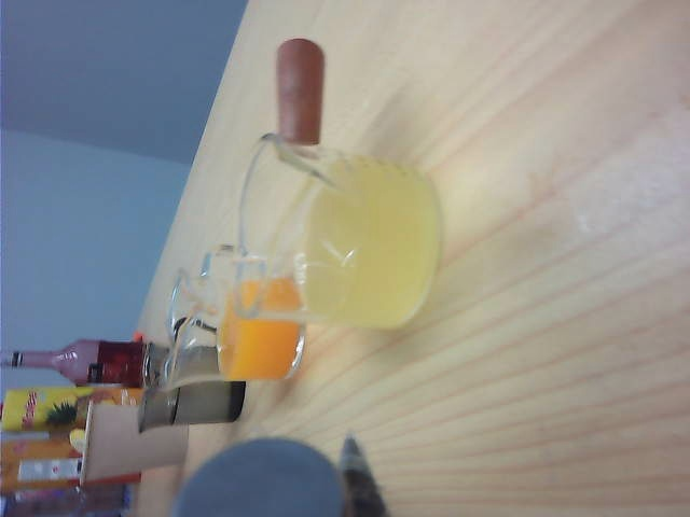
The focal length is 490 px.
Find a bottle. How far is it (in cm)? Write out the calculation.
Pixel: (90, 361)
Edges: (72, 381), (73, 342)
Apparent size = √((73 − 72)² + (381 − 342)²) = 39 px
Actual size ≈ 7.7 cm
Distance from the camera = focal length × actual size / apparent size = 490 × 7.7 / 39 = 96.7 cm
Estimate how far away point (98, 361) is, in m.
0.992
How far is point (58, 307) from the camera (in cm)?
177.5
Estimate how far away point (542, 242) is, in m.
0.119
